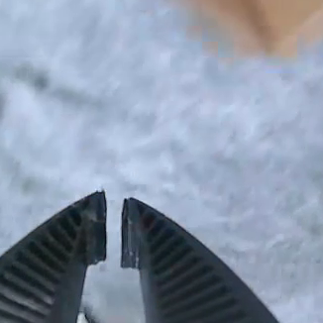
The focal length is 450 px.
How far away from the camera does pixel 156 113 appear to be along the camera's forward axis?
0.167 m

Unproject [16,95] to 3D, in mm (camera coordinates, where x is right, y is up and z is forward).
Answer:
(-53, 24, 162)

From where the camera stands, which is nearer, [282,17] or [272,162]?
[282,17]

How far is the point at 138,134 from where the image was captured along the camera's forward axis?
0.174 m

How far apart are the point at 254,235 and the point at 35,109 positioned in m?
0.114

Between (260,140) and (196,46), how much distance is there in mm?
48

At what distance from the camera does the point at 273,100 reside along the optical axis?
0.534 ft

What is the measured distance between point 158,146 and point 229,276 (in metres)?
0.087

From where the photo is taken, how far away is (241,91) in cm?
16.1

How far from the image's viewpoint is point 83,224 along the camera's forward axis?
0.114m

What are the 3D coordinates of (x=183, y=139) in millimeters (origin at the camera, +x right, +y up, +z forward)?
(8, 8, 176)

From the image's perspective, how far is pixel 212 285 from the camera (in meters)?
0.096

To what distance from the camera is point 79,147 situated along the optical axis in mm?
179

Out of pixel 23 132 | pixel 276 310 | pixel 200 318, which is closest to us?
pixel 200 318

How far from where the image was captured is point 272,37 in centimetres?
10.9

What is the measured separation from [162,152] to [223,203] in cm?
3.9

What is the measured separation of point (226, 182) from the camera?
0.189 m

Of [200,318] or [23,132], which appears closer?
[200,318]

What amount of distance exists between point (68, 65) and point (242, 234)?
11.2 cm

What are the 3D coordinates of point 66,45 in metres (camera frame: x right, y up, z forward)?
(-0.032, 0.040, 0.149)

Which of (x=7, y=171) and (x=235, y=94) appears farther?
(x=7, y=171)

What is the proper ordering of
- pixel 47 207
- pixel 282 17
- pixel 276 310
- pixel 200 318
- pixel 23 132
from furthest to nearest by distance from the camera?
pixel 276 310, pixel 47 207, pixel 23 132, pixel 282 17, pixel 200 318

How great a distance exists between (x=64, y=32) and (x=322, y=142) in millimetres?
105
